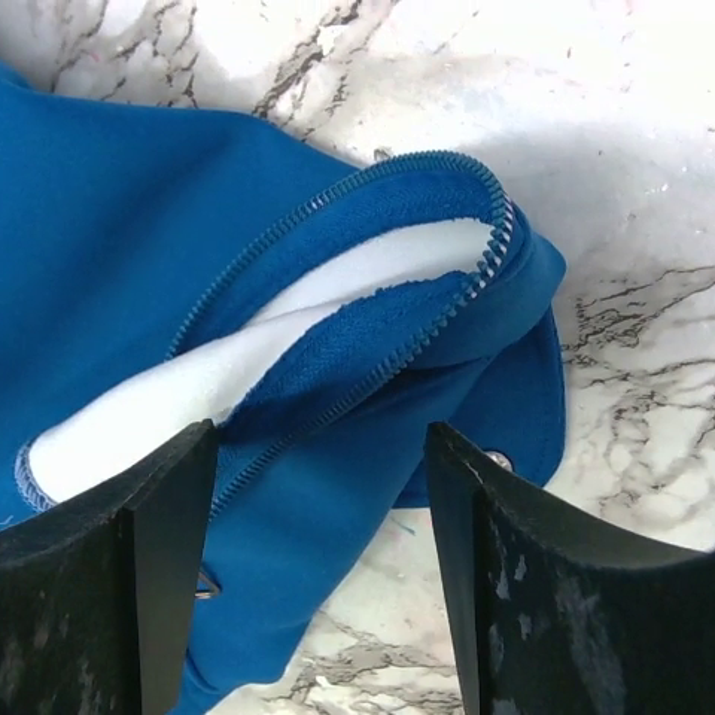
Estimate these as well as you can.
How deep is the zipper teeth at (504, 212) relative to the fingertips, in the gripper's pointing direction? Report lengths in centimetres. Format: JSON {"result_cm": 3.1}
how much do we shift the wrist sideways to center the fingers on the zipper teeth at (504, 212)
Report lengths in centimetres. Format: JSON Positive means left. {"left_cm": -4.3}
